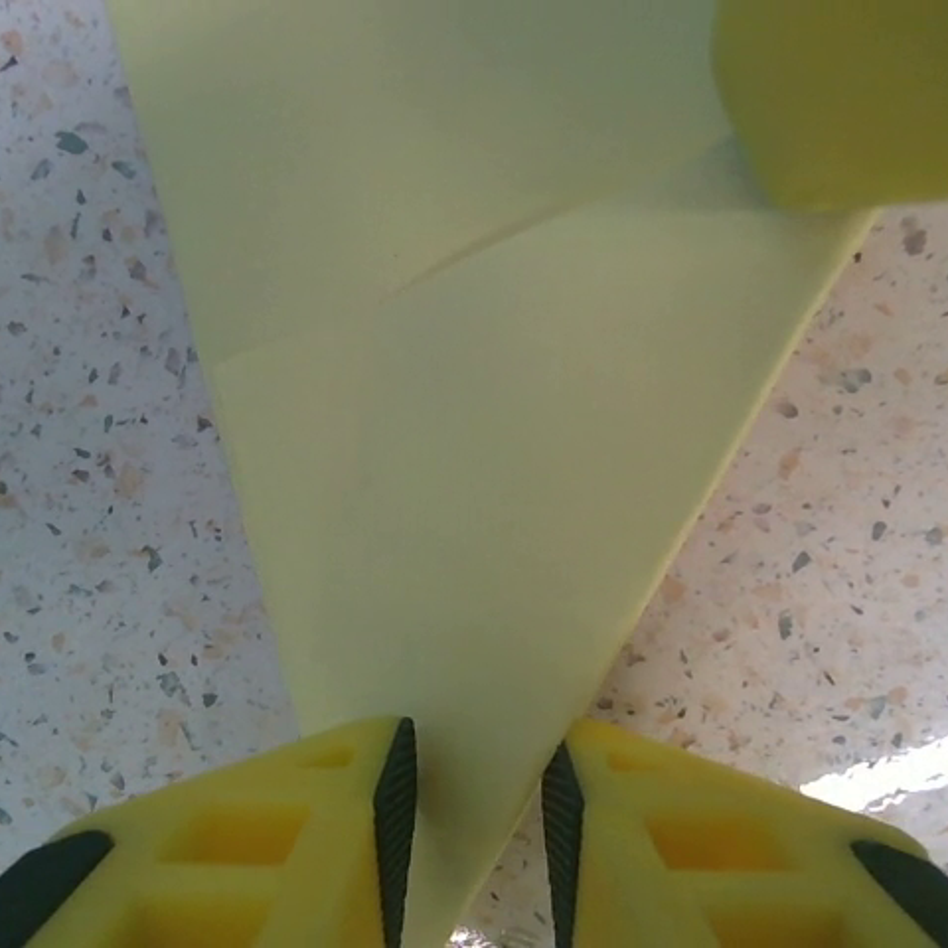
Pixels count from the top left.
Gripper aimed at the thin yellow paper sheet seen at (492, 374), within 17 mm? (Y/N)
N.
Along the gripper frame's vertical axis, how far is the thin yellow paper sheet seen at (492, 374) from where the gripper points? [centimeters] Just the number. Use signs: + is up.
3.9
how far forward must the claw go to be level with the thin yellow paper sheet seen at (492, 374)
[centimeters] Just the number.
2.6
